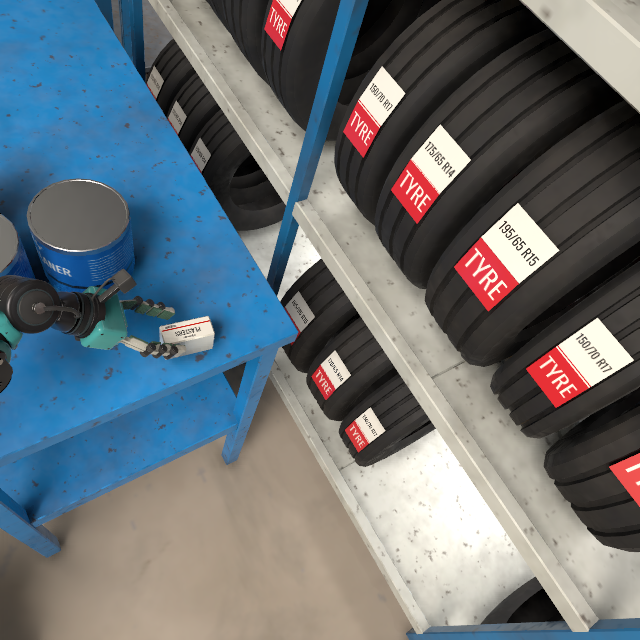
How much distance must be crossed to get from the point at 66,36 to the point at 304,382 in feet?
4.119

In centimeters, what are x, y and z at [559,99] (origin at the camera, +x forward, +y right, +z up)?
(81.7, 36.6, 33.7)

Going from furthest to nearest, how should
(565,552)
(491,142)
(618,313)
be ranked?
(565,552) > (491,142) > (618,313)

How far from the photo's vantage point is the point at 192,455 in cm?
183.5

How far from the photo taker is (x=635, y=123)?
2.534 feet

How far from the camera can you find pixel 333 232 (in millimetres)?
1319

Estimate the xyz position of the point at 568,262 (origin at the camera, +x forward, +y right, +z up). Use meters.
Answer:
(0.771, 0.359, 0.083)

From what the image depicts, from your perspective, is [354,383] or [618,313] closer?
[618,313]

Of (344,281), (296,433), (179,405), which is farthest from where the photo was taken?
(296,433)

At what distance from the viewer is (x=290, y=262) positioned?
2.197 meters

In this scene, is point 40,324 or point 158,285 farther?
point 158,285

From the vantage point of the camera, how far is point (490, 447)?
1121 millimetres

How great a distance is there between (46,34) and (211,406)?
104.0cm

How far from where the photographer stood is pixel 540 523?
1.062 metres

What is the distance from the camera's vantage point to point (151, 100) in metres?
1.301

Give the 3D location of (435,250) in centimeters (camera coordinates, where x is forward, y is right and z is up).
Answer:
(100.0, 21.6, 13.0)

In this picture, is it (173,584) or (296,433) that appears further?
(296,433)

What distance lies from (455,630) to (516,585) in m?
0.435

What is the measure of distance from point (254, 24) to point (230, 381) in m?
1.211

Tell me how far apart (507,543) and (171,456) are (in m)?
1.174

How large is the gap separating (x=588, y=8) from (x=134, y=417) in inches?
51.59

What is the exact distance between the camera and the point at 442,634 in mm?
1480

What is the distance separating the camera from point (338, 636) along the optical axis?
1.664 metres
